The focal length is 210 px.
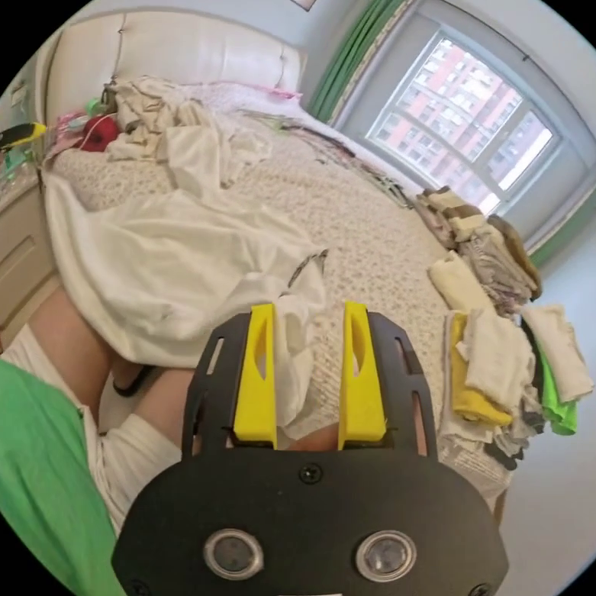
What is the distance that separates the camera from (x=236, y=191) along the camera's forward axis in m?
0.526

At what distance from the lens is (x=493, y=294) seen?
2.275ft

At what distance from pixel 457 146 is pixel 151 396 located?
3.329 meters

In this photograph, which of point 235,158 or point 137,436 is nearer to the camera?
point 137,436

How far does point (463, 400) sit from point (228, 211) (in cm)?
64.7

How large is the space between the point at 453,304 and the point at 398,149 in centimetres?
262.7

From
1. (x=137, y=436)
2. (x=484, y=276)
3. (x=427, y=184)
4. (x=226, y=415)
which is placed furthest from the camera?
(x=427, y=184)

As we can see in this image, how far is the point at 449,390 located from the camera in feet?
1.224

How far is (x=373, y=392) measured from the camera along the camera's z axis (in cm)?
6.7

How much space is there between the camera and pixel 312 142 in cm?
108.6

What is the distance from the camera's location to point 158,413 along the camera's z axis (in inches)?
9.09

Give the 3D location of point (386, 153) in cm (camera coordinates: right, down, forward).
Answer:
(103.5, -175.4, 211.3)

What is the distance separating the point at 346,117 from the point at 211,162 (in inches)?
98.75

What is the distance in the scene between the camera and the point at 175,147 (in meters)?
0.443

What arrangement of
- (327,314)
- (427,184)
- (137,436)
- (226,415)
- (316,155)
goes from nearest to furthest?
(226,415)
(137,436)
(327,314)
(316,155)
(427,184)

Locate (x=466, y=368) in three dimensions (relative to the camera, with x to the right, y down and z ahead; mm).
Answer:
(369, 151, 361)

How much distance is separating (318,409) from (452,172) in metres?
3.145

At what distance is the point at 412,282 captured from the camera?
22.80 inches

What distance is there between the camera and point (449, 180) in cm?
211.6

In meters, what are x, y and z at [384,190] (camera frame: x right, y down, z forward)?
(0.458, -0.584, 1.012)

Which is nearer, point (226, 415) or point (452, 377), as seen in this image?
point (226, 415)

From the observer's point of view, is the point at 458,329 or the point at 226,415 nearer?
the point at 226,415

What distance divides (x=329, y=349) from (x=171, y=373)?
0.258 meters
